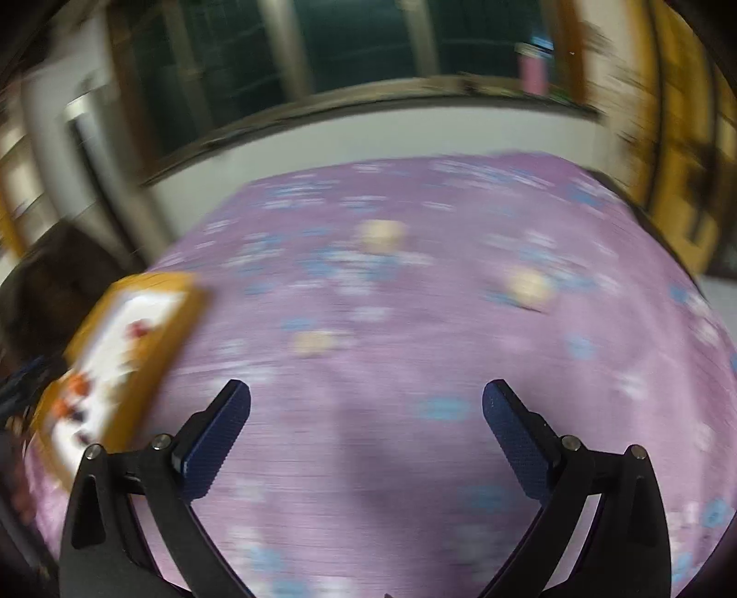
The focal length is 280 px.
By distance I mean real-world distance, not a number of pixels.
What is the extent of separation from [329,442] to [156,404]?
0.196 m

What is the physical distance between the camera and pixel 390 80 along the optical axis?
97.6 centimetres

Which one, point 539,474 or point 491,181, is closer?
point 539,474

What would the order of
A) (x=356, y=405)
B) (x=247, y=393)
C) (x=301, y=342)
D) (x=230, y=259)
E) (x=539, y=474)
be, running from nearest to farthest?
(x=539, y=474), (x=247, y=393), (x=356, y=405), (x=301, y=342), (x=230, y=259)

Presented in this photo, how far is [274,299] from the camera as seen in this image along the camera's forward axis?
29.8cm

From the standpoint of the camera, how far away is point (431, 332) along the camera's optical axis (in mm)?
225

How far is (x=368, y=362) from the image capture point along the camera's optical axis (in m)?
0.217

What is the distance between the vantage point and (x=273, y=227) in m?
0.428

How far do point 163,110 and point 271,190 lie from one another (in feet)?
5.534

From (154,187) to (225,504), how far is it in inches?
84.12

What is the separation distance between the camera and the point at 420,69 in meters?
0.892

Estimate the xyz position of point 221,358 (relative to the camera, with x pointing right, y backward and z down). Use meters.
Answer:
(-0.141, -0.250, 0.054)

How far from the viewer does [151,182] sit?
56.63 inches

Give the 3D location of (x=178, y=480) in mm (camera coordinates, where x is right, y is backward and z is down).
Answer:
(-51, -54, 49)

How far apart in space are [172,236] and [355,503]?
229.2 centimetres

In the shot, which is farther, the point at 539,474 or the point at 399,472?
the point at 399,472

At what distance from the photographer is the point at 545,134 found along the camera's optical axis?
84.2 cm

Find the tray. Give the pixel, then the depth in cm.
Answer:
[184, 294], 27.7 cm
